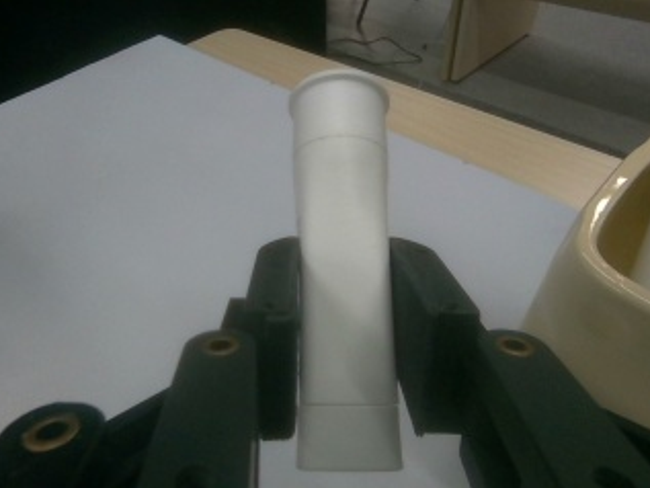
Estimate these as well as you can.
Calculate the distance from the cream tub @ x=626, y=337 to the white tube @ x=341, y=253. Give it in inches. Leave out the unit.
2.8

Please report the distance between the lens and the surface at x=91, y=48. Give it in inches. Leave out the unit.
40.0

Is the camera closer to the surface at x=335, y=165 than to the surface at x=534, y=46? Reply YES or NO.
YES

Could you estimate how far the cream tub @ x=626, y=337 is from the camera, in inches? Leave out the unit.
4.2

